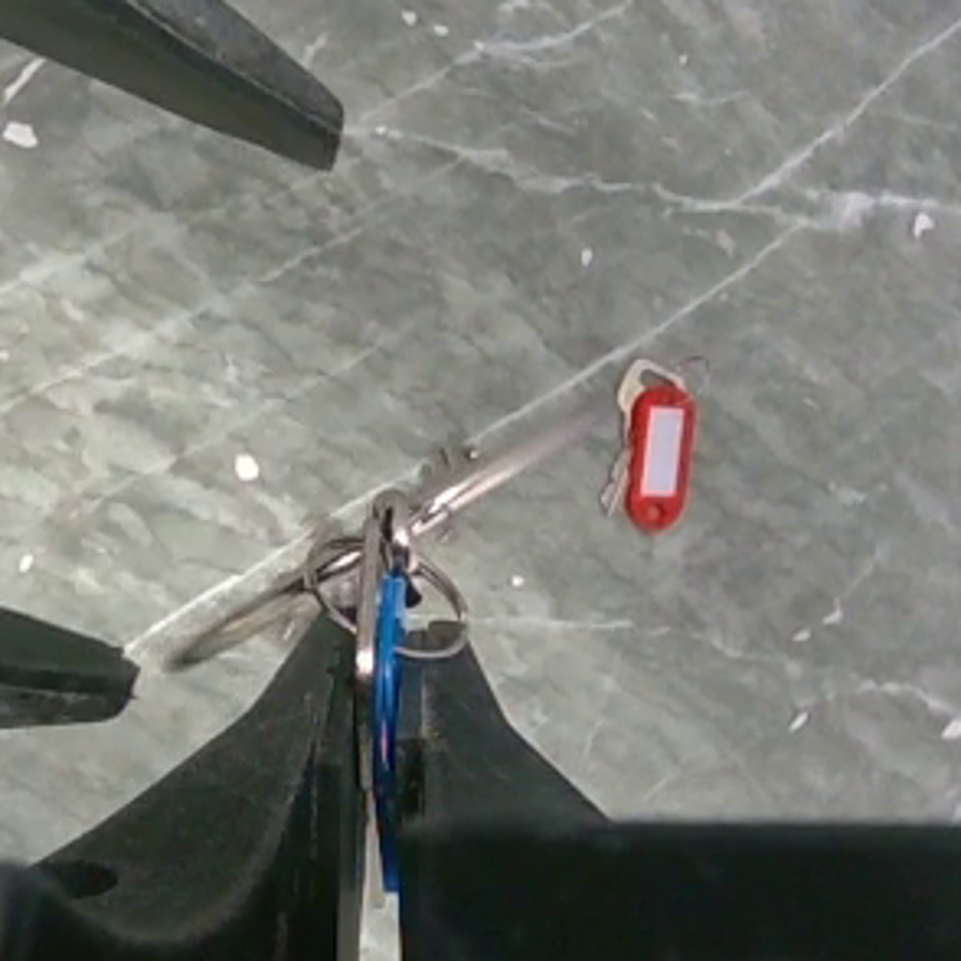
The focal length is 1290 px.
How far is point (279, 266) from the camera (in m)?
0.382
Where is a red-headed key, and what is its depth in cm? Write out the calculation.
Pixel: (665, 416)
Edges: (654, 532), (667, 385)
Apparent span = √((667 − 654)² + (532 − 385)²) = 148 px
Actual span ≈ 5.0 cm
Depth = focal length × actual span ÷ apparent span = 1290 × 5.0 ÷ 148 = 43.6 cm
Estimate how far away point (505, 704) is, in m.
0.424
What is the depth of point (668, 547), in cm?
44.3
